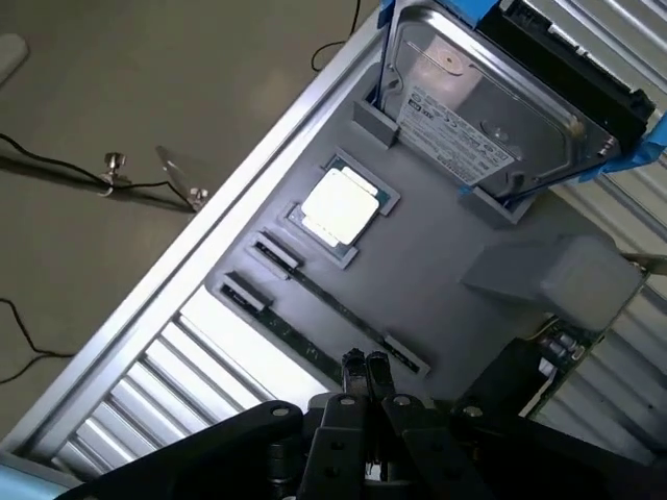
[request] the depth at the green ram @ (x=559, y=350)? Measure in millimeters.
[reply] about 217 millimeters
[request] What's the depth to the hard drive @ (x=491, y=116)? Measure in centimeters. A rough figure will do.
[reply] about 17 centimeters
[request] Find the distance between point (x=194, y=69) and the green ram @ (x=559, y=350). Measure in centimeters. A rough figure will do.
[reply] about 127 centimeters
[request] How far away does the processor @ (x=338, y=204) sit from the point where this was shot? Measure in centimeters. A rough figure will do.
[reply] about 28 centimeters
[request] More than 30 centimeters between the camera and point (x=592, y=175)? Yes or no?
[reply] no
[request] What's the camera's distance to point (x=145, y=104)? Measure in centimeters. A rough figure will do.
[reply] about 121 centimeters
